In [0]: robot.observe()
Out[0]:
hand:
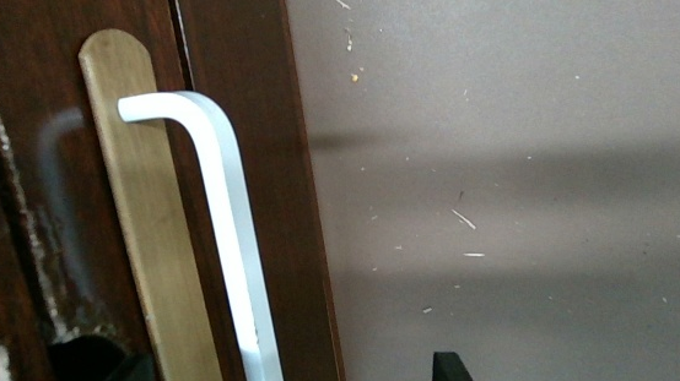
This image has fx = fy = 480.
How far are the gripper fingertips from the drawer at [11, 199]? 10.2 cm
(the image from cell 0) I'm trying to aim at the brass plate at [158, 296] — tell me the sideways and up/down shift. 4.2 cm left and 2.9 cm up
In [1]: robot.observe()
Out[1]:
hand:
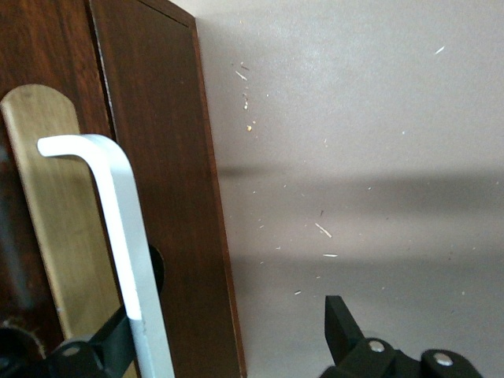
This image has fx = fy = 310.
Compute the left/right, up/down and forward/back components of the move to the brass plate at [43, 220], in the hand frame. 7.3 cm left, 5.5 cm up and 4.0 cm back
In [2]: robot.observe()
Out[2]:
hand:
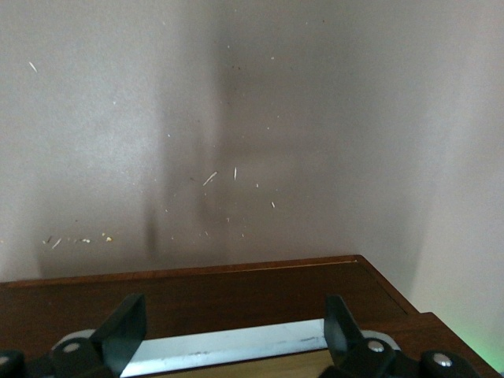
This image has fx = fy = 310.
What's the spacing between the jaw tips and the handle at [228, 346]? 2.9 cm
